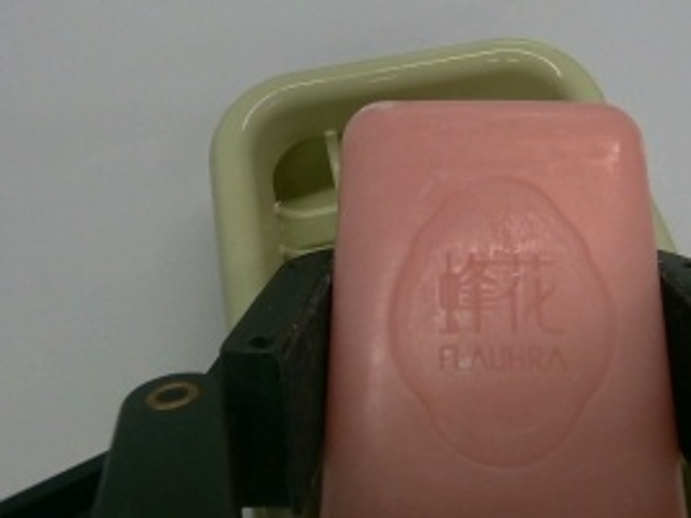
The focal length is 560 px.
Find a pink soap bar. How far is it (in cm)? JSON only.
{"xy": [501, 444], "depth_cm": 7.4}
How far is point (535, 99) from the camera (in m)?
0.13
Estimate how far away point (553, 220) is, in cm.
8.2
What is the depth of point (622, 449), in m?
0.07
